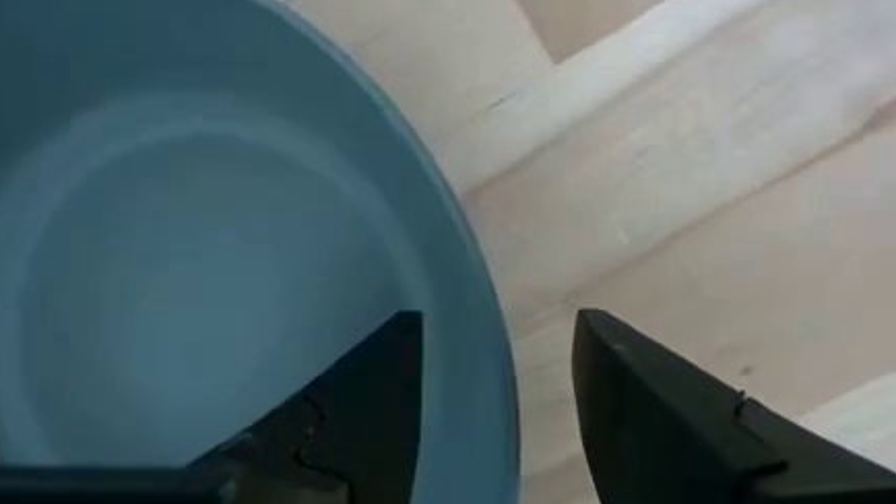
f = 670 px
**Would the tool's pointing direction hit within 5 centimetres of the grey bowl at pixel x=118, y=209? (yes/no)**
no

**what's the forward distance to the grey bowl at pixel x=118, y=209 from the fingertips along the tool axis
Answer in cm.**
5.8

